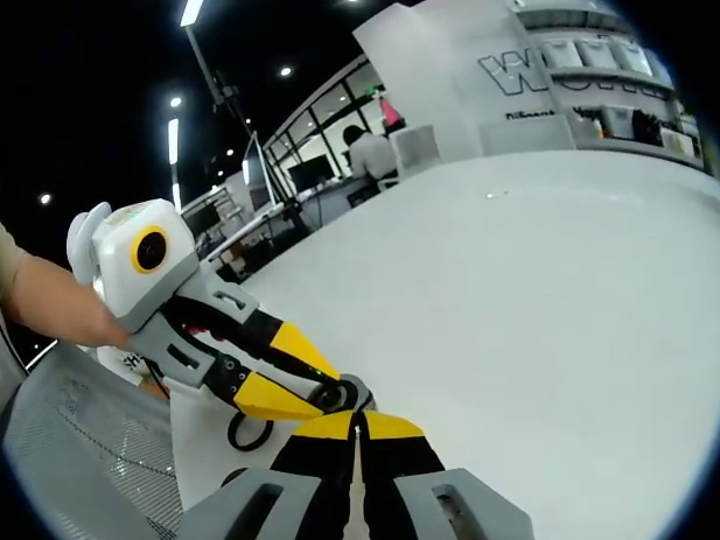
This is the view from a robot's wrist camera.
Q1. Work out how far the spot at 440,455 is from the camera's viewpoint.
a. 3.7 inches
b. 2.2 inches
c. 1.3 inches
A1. a.

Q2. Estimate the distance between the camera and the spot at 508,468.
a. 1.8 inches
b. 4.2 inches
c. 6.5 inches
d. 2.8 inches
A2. d.

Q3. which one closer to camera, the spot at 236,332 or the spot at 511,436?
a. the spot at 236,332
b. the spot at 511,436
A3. b.

